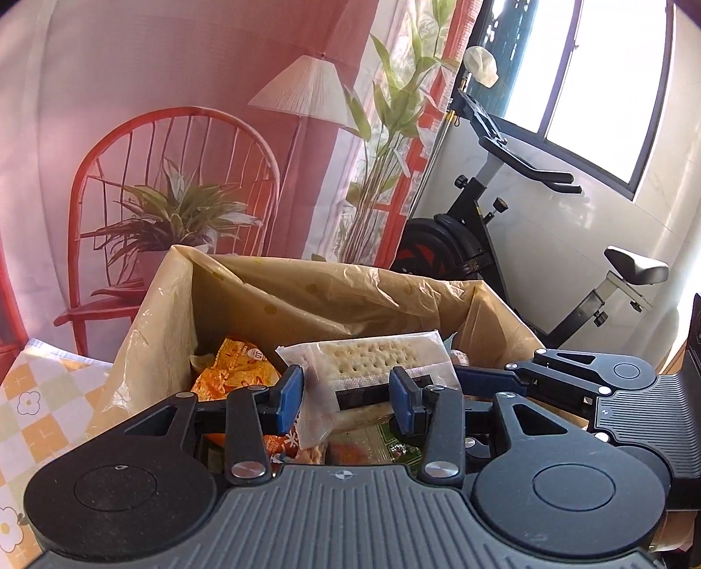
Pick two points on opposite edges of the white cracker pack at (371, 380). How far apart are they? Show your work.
True size ≈ 4.2 cm
Edge pixels: (360, 338), (381, 420)
Size in the image = √((381 - 360)² + (420 - 338)²) = 85 px
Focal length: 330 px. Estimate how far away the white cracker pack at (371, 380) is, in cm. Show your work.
Distance from the camera = focal length · true size / size in the image = 330 · 4.2 / 85 = 16.3 cm
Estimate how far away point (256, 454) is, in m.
0.065
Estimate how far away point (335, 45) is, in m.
0.484
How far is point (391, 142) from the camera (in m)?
0.755
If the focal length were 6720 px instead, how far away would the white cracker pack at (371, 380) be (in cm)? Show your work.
Distance from the camera = focal length · true size / size in the image = 6720 · 4.2 / 85 = 332.0 cm
